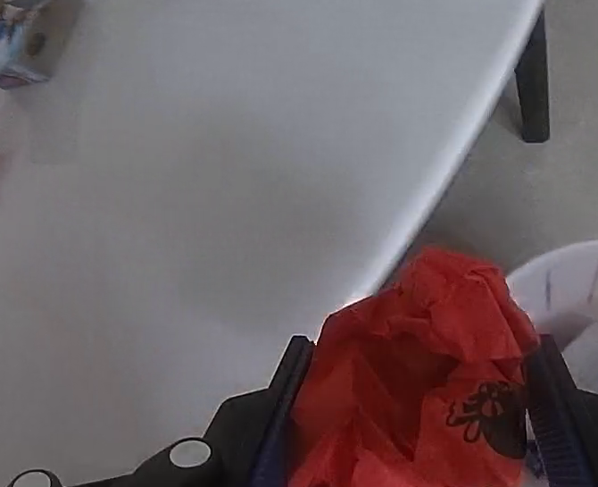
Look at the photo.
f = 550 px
I'd like to know the distance between the point at x=136, y=61 and the point at x=386, y=65. [mm] Answer: In the real scene, the point at x=136, y=61 and the point at x=386, y=65 are separated by 133 mm, point to point.
Give the depth of the point at x=566, y=430 relative to the camera. [mm] Answer: The distance between the camera and the point at x=566, y=430 comes out to 78 mm.
More than 200 mm between the camera and the point at x=407, y=298? Answer: No
Estimate how far from the lens the point at x=136, y=61 is. [mm] Answer: The estimated depth of the point at x=136, y=61 from the camera is 264 mm.
the point at x=536, y=309 vs the point at x=386, y=65, which is further away Answer: Looking at the point at x=536, y=309 and the point at x=386, y=65, the one further back is the point at x=536, y=309.
Give me the range from the camera to the point at x=114, y=234. [mm] Answer: In this image, the depth of the point at x=114, y=234 is roughly 233 mm.
Is the point at x=373, y=249 nearer than 260 mm to the camera or not? Answer: Yes
